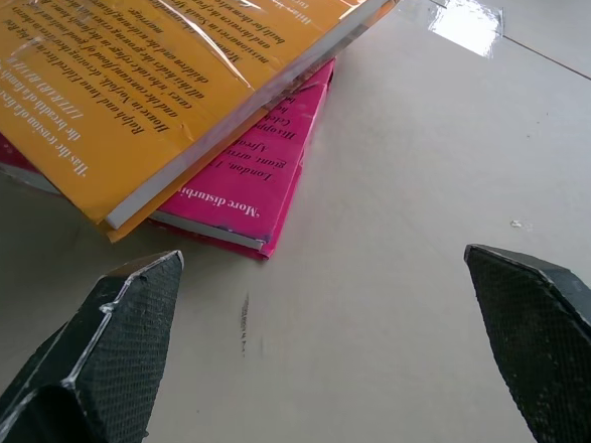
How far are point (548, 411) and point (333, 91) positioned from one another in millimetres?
191

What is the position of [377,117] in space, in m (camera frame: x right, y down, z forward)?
(0.046, -0.059, 0.225)

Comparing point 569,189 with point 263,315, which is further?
point 569,189

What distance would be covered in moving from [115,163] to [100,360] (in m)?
0.100

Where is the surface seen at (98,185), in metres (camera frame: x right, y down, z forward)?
(-0.070, -0.013, 0.139)

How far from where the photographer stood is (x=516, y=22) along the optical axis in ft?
0.939

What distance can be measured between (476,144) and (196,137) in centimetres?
15.9

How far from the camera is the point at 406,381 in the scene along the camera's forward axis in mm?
160

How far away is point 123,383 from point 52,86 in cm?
14.3

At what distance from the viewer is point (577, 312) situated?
0.064m

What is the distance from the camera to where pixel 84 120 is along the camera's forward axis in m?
0.152

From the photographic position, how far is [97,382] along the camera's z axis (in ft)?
0.198

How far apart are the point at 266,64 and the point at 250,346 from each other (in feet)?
0.401

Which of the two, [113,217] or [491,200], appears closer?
[113,217]

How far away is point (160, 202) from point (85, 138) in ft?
0.121

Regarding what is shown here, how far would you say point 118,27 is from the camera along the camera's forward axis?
0.581 ft

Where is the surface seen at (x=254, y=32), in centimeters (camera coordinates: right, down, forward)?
(-1.9, -8.8, 18.3)

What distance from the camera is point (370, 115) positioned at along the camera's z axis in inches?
8.83

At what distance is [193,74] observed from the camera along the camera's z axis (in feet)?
0.549

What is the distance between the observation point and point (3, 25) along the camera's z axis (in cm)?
17.6

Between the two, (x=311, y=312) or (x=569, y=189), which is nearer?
(x=311, y=312)
